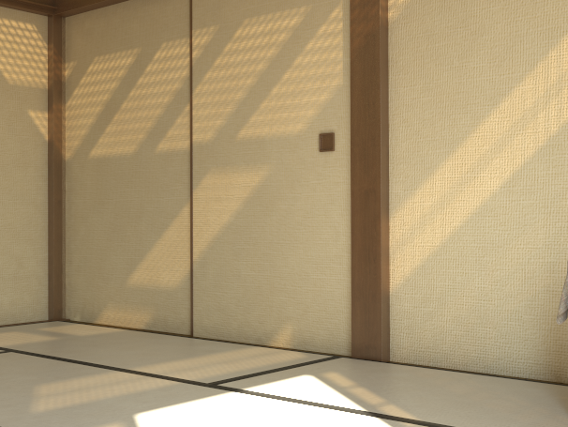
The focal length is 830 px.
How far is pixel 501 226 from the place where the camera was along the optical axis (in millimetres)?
3884

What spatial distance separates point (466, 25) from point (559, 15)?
0.46 metres

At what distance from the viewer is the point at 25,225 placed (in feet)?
19.5

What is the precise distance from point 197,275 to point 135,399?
1.90m

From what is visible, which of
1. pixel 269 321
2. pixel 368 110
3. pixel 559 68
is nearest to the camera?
pixel 559 68

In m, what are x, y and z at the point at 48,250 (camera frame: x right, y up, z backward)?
(-1.73, -0.27, -6.09)

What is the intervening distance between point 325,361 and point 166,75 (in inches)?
89.5

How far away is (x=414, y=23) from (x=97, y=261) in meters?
2.91

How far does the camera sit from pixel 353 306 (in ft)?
14.2

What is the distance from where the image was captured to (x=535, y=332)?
12.4 ft

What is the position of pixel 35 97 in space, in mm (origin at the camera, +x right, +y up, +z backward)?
(-1805, 843, -6023)

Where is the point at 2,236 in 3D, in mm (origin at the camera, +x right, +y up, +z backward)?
(-1972, -157, -5814)

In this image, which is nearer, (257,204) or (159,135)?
(257,204)

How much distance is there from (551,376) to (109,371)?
2.05 m

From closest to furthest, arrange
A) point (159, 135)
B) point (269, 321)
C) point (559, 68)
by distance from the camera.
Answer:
point (559, 68), point (269, 321), point (159, 135)

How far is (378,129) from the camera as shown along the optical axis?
13.9 ft

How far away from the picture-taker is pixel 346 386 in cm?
359

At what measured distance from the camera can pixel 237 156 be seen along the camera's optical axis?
196 inches

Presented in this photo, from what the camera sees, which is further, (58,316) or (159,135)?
(58,316)

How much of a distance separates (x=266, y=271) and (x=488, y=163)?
151 cm

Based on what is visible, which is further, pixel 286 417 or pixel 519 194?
pixel 519 194

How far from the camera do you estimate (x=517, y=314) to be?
383 centimetres

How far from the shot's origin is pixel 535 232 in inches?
149
